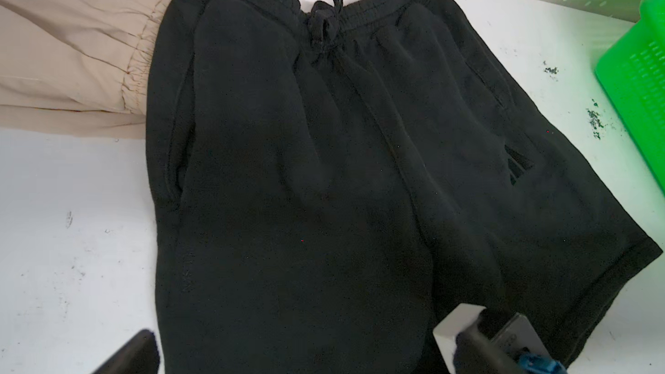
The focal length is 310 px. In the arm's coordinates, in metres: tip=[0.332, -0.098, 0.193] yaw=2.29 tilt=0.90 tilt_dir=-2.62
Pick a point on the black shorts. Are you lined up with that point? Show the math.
Black shorts: pixel (320, 161)
Spot straight below the gripper: (251, 326)
Error right in the picture ≈ 0.054 m
Error up in the picture ≈ 0.128 m
Picture right, in the arm's axes = (cos(yaw), sin(yaw)) = (cos(2.29), sin(2.29)) = (-0.659, 0.752)
Picture up, in the arm's axes = (-sin(yaw), cos(yaw)) = (-0.752, -0.659)
Move = error right · picture right + error up · picture up = 0.054 · (-0.659, 0.752) + 0.128 · (-0.752, -0.659) = (-0.132, -0.044) m
Goal = tip + move = (0.332, -0.098) + (-0.132, -0.044) = (0.200, -0.142) m
Length of the move = √((-0.132)² + (-0.044)²) = 0.139 m
Lined up (within 0.02 m)? 0.139 ≥ 0.02, so no
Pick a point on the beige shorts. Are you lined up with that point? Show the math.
Beige shorts: pixel (10, 19)
Spot straight below the gripper: (251, 326)
Error right in the picture ≈ -0.205 m
Error up in the picture ≈ 0.209 m
Picture right, in the arm's axes = (cos(yaw), sin(yaw)) = (cos(2.29), sin(2.29)) = (-0.659, 0.752)
Picture up, in the arm's axes = (-sin(yaw), cos(yaw)) = (-0.752, -0.659)
Move = error right · picture right + error up · picture up = -0.205 · (-0.659, 0.752) + 0.209 · (-0.752, -0.659) = (-0.022, -0.292) m
Goal = tip + move = (0.332, -0.098) + (-0.022, -0.292) = (0.310, -0.390) m
Length of the move = √((-0.022)² + (-0.292)²) = 0.293 m
Lined up (within 0.02 m)? 0.293 ≥ 0.02, so no
